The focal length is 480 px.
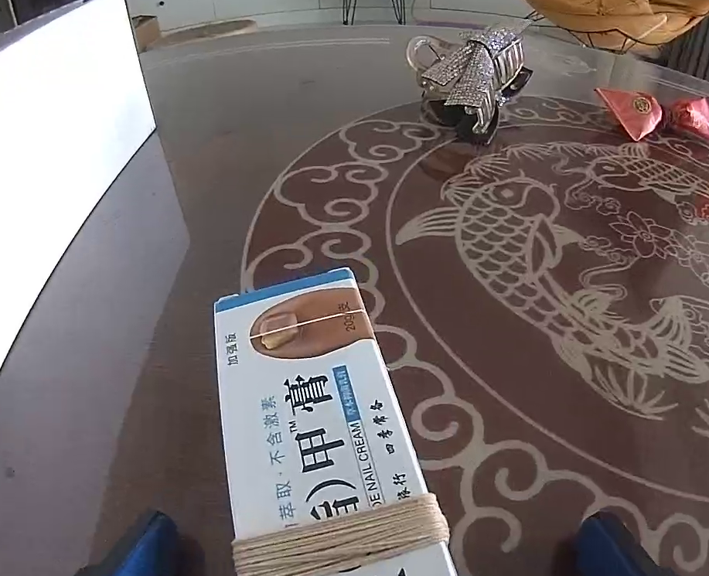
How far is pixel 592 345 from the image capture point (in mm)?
149

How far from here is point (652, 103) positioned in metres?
0.266

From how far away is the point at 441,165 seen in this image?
0.232 meters

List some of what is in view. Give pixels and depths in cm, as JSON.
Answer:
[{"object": "red candy wrapper", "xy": [657, 112], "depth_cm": 26.4}, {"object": "silver rhinestone hair clip", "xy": [475, 73], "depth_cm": 23.1}, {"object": "dark fish-patterned table", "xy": [580, 278], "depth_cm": 17.2}]

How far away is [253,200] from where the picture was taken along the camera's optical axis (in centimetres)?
21.4

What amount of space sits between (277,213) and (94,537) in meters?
0.147

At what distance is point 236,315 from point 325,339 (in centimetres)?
2.8

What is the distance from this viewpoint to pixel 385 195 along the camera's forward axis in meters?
0.212

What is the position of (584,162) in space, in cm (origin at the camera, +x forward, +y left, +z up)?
(24.0, -12.6, 7.5)

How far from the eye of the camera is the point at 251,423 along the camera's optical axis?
102mm

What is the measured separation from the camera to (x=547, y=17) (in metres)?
1.632

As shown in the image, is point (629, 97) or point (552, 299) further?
point (629, 97)

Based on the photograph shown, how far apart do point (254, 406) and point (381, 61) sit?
33.1 centimetres

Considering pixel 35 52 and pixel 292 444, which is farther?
pixel 35 52

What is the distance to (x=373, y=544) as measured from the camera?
0.079 meters

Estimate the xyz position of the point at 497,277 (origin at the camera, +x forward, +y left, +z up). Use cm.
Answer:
(17.2, -5.3, 0.5)

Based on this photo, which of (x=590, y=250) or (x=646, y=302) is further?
(x=590, y=250)

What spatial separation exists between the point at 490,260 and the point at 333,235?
6.3 cm
